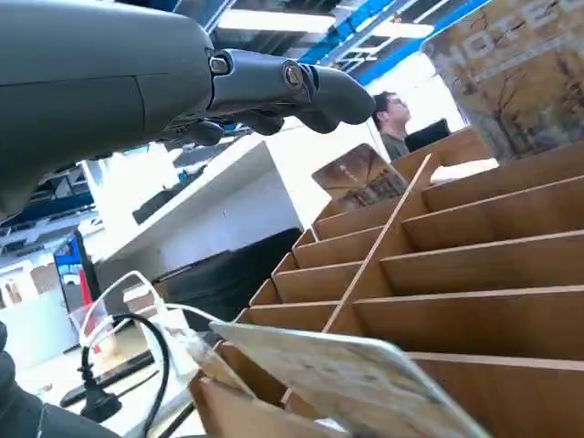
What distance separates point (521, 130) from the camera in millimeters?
Its depth is about 159 millimetres.
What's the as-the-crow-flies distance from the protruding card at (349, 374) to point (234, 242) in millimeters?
Estimated: 822 millimetres.
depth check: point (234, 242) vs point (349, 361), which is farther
Point (234, 242), it's more distant.
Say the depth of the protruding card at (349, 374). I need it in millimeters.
70 millimetres, roughly.
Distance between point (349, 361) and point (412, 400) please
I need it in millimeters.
About 11 millimetres, straight-line.
